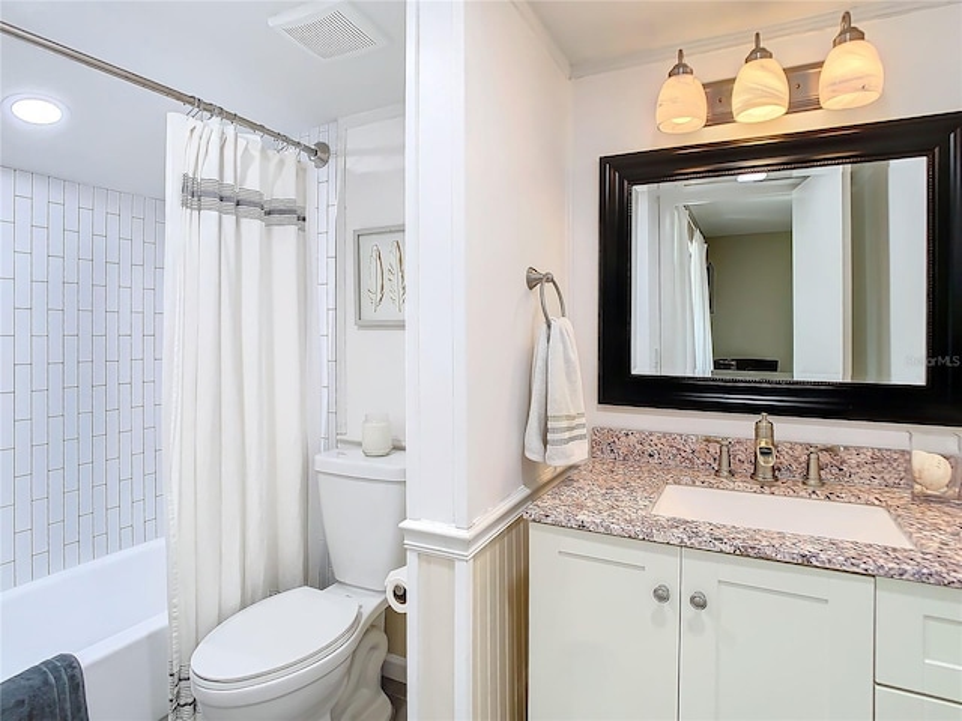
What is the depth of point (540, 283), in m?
1.536
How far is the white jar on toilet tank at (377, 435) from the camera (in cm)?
194.1
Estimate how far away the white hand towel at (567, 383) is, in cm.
146.6
